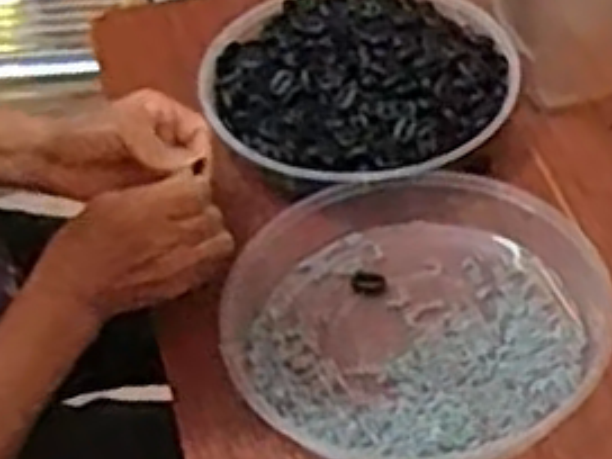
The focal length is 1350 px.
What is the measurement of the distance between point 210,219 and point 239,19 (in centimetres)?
27.3

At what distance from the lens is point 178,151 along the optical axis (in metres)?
0.913

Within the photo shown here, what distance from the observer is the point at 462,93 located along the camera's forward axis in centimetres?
93.1

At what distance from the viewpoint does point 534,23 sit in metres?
1.036

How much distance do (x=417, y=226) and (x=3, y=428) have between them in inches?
11.66

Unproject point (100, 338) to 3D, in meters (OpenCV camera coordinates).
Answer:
(-0.124, 0.066, 0.840)

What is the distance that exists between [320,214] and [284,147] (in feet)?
0.198

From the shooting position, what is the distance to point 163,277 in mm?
838

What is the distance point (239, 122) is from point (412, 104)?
13.0 centimetres

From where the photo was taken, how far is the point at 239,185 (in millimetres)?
968

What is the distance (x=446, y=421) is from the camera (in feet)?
2.592

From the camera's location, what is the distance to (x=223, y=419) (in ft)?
2.670

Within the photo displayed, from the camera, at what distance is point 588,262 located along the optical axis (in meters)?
0.850

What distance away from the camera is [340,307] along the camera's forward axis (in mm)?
877

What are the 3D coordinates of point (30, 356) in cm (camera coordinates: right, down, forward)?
(-16.0, 7.4, 81.2)

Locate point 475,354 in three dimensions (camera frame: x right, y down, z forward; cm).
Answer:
(10.5, 7.7, 82.8)
